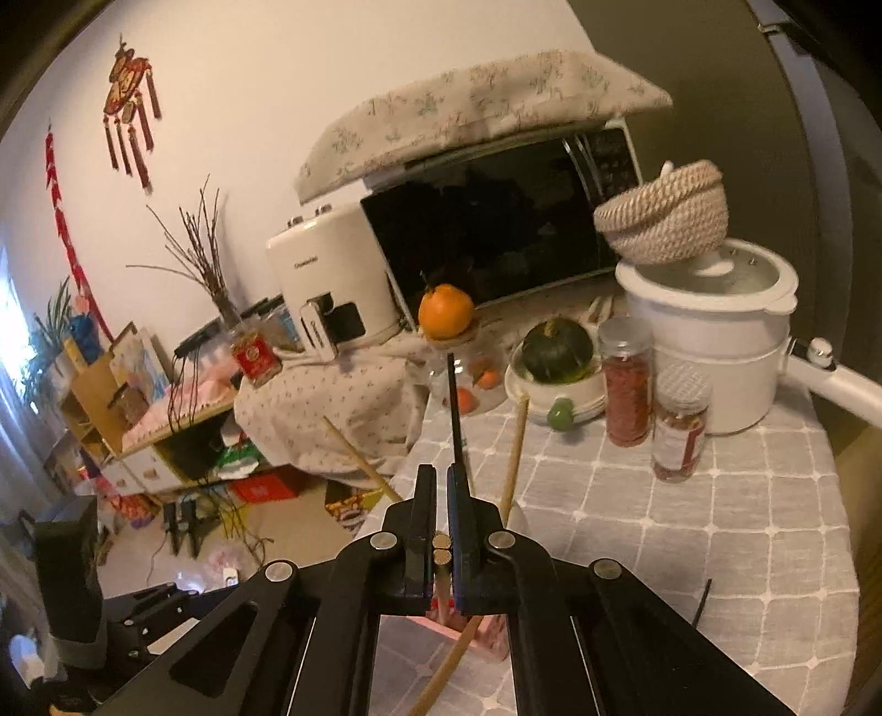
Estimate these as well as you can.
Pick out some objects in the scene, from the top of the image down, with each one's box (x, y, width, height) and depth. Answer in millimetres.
black microwave oven: [361, 120, 281, 209]; 465 mm
woven basket: [594, 160, 134, 105]; 233 mm
white air fryer: [267, 204, 133, 158]; 575 mm
orange pumpkin: [418, 284, 57, 57]; 445 mm
glass jar: [229, 316, 53, 72]; 700 mm
glass jar: [598, 317, 54, 130]; 297 mm
green pumpkin: [521, 317, 73, 67]; 412 mm
glass jar: [427, 328, 80, 88]; 515 mm
glass jar: [652, 364, 59, 118]; 244 mm

